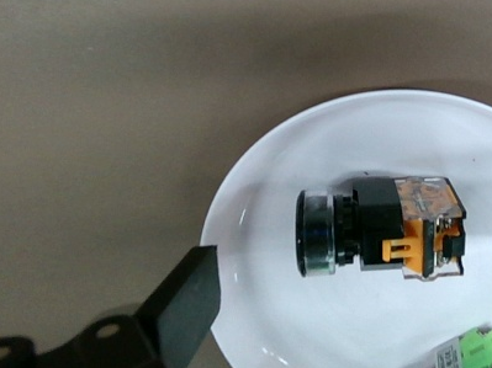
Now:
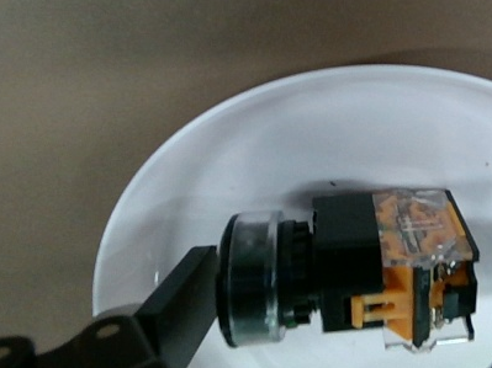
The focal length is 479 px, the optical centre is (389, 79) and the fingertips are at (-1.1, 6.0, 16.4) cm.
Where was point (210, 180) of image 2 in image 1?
[280, 171]
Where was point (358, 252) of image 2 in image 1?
[388, 211]
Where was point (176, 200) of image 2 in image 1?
[257, 184]
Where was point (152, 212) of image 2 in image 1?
[241, 191]
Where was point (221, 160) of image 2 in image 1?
[288, 157]
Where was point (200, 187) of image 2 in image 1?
[273, 176]
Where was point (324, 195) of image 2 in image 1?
[361, 180]
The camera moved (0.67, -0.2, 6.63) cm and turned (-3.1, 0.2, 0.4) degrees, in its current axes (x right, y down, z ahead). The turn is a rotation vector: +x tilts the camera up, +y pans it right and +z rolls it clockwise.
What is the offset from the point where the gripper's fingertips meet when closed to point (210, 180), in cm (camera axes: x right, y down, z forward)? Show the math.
In image 1: (280, 171)
Lens distortion: small
With the camera's turn undone = (280, 171) rotated by (3.1, -0.2, -0.4) degrees = (280, 145)
Disparity in x = 280 - 210 = 70 px
Pixels from centre = 280 - 389 = -109 px
Depth = (focal length * move right - pixels from centre * move ahead) / disparity = (479 * 0.67 - (-109) * 6.63) / 70 = (320.93 - (-722.67)) / 70 = 1043.6 / 70 = 14.9 cm
Right of the camera = (x - centre x) * depth / focal length = (210 - 389) * 14.9 / 479 = -5.6 cm
Down from the camera = (y - centre y) * depth / focal length = (180 - 79) * 14.9 / 479 = 3.1 cm
From the fingertips = (right, down, depth) - fingertips = (-5.6, 3.1, 14.9) - (-1.1, 6.0, 16.4) = (-4.5, -2.9, -1.5) cm
Would the fingertips close on that exact spot? no
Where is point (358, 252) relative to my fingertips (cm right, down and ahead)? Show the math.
In image 1: (388, 211)
Lens distortion: small
With the camera's turn undone = (388, 211) rotated by (3.1, -0.2, -0.4) degrees = (387, 184)
Disparity in y = 184 - 252 = -68 px
Pixels from centre = 184 - 79 = 105 px
Depth = (focal length * move down - pixels from centre * move ahead) / disparity = (479 * (-0.2) - 105 * 6.63) / (-68) = (-95.8 - 696.15) / (-68) = -791.95 / (-68) = 11.6 cm
Right of the camera = (x - centre x) * depth / focal length = (358 - 389) * 11.6 / 479 = -0.8 cm
Down from the camera = (y - centre y) * depth / focal length = (252 - 79) * 11.6 / 479 = 4.2 cm
From the fingertips = (right, down, depth) - fingertips = (-0.8, 4.2, 11.6) - (-1.1, 6.0, 16.4) = (0.3, -1.8, -4.8) cm
Would the fingertips close on that exact spot? no
